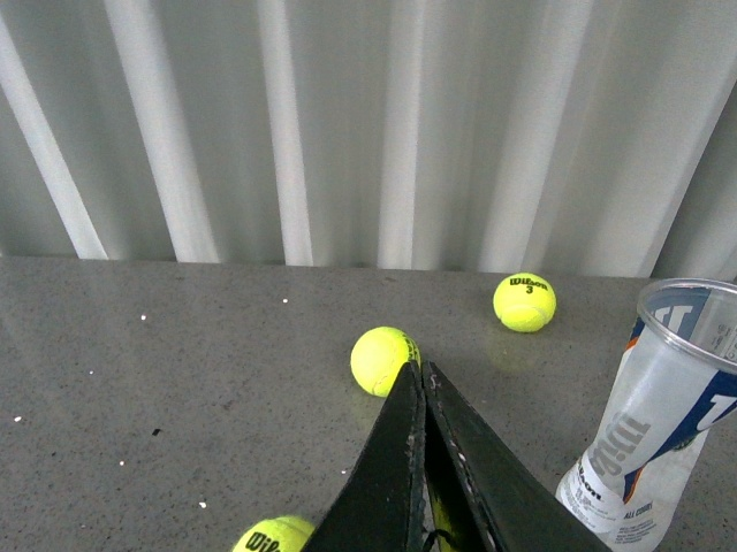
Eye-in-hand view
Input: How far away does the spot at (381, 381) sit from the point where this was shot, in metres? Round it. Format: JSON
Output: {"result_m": 0.42}
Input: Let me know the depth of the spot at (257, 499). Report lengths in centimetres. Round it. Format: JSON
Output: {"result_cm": 36}
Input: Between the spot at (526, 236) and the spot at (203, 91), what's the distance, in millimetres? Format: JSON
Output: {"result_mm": 442}
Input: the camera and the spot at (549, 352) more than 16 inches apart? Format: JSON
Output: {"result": true}
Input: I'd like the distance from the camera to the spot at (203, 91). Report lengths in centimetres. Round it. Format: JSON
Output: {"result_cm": 53}
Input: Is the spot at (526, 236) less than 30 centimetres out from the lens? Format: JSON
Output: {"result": false}
